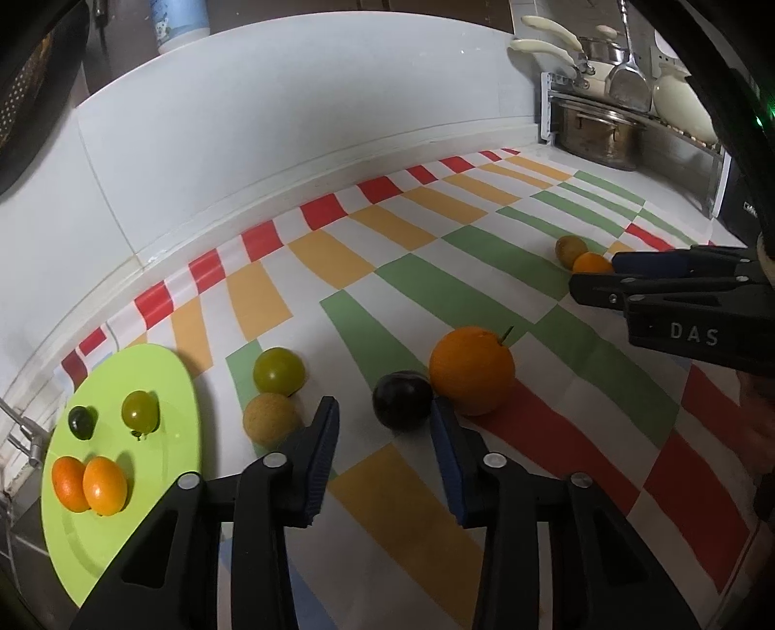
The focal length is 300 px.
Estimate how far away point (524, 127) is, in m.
0.433
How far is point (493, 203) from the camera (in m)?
0.281
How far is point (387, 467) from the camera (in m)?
0.123
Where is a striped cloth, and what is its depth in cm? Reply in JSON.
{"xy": [356, 281], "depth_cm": 21.8}
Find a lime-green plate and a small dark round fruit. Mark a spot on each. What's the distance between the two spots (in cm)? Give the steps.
Lime-green plate: pixel (144, 458), depth ≈ 12.9 cm
Small dark round fruit: pixel (402, 397), depth ≈ 11.7 cm
Offset in the image plane ≈ 16.8 cm
Depth offset = 12.9 - 11.7 = 1.2 cm
Distance = sqrt(offset in the image plane^2 + depth offset^2) = sqrt(16.8^2 + 1.2^2) = 16.8 cm
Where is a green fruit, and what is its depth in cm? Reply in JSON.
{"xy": [278, 370], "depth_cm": 14.7}
